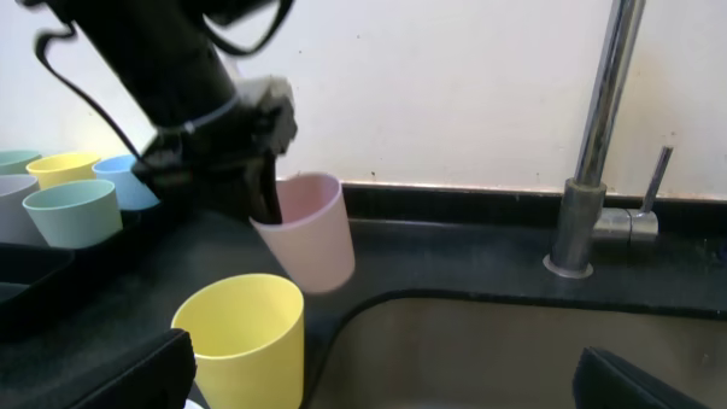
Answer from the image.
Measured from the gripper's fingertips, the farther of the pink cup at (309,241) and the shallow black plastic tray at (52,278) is the shallow black plastic tray.
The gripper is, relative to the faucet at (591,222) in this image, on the left.
